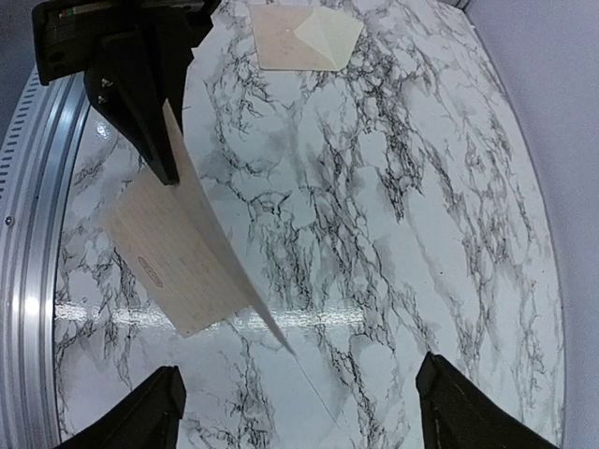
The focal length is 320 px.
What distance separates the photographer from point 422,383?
0.304ft

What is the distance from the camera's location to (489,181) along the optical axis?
42.7 centimetres

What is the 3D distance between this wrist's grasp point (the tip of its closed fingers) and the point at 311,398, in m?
0.233

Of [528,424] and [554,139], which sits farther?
[554,139]

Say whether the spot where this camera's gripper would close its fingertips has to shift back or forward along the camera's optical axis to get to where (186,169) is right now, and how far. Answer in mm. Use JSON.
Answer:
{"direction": "forward", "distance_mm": 58}

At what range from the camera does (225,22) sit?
0.419 m

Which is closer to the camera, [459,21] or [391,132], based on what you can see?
[391,132]

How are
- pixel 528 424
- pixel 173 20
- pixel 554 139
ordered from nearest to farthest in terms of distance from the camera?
pixel 173 20 → pixel 528 424 → pixel 554 139

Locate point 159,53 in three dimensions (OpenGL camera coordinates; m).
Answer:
(-0.062, 0.080, -0.130)

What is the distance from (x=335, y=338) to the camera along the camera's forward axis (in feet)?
1.032

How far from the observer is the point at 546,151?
0.459 metres

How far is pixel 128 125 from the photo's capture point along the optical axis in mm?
156

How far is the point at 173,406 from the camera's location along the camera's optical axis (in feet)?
0.277

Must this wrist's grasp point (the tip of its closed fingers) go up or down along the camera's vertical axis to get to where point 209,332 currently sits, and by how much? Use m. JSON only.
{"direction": "down", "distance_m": 0.054}

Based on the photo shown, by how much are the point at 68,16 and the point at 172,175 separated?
0.095 m

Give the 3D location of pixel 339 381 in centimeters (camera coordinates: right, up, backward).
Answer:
(4.9, -16.2, -30.1)

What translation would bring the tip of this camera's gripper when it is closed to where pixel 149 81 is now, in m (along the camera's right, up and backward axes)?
(-0.067, 0.117, -0.036)

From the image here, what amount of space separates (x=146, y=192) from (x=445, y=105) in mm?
461

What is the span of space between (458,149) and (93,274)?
50.0 cm

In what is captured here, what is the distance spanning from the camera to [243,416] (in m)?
0.273

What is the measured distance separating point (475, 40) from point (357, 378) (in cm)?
70.9

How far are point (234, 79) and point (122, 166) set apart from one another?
0.179 m

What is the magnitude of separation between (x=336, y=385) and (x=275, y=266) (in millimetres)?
140

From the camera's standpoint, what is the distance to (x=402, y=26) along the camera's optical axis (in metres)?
0.505

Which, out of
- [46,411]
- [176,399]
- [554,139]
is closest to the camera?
[176,399]

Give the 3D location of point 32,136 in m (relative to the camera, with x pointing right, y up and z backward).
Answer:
(-0.331, 0.110, -0.310)
